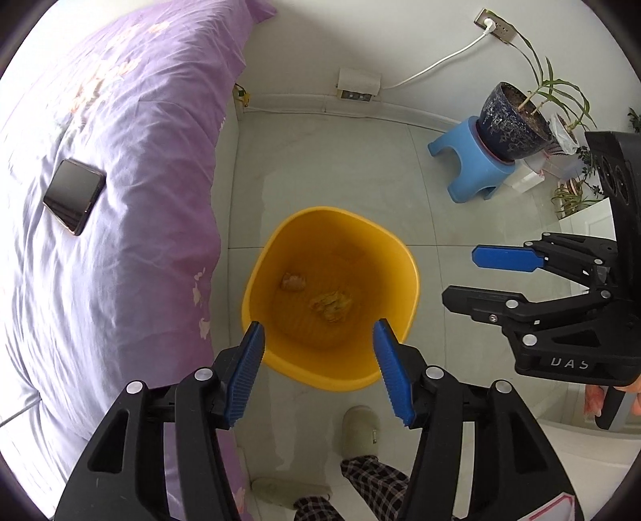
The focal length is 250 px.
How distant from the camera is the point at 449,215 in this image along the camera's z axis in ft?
2.569

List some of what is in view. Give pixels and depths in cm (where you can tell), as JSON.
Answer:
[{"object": "dark potted plant", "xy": [513, 124]}, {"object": "round yellow plastic bin", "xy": [333, 361], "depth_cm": 38.9}, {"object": "blue plastic stool", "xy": [469, 160], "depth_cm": 66.1}, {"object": "pale glossy tiled floor", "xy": [329, 160], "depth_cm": 76.5}, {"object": "white cable", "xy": [460, 51]}, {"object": "dark flat phone", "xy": [74, 196]}]

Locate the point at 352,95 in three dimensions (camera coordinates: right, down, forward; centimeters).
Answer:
(11.6, -59.1, 71.0)

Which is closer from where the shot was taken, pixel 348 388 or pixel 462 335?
pixel 348 388

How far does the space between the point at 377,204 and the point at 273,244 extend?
0.533 metres

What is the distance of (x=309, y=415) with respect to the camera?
1.959 ft

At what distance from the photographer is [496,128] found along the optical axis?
0.503 metres

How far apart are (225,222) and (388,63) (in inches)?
28.09

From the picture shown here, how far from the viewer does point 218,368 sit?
0.081 m

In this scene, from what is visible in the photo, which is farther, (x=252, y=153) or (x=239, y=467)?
(x=252, y=153)

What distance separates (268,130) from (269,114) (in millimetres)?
83

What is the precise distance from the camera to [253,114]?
30.24 inches

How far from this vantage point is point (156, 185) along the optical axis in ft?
0.667

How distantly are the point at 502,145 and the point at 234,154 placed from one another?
84.6 cm

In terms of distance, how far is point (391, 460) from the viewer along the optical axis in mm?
583

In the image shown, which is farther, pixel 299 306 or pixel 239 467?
pixel 299 306

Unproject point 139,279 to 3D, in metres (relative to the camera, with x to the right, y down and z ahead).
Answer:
(-0.165, 0.014, 0.182)

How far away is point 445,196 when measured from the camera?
797mm
